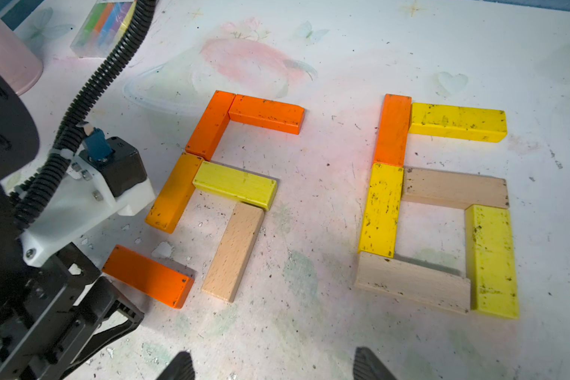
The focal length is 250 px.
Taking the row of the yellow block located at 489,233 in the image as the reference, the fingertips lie below it.
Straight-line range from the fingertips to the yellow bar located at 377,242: 172 mm.
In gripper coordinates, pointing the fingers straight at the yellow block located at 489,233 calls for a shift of 195 mm to the right and 25 mm down.
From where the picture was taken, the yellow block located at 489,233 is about 223 mm away.
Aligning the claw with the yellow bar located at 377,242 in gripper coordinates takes 99 mm to the right and 36 mm down.
